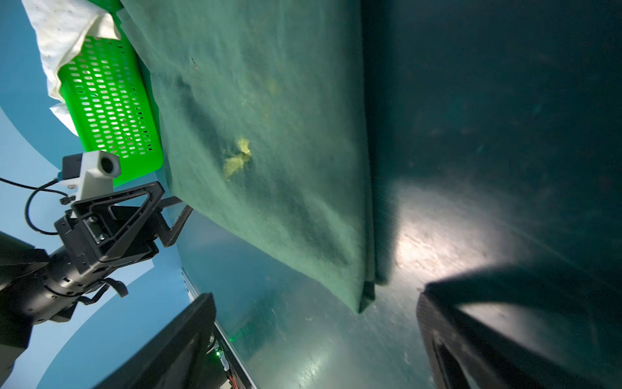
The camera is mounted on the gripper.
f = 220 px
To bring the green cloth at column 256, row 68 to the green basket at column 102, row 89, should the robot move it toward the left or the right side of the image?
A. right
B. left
B
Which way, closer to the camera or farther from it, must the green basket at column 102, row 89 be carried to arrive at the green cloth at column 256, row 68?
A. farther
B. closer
B
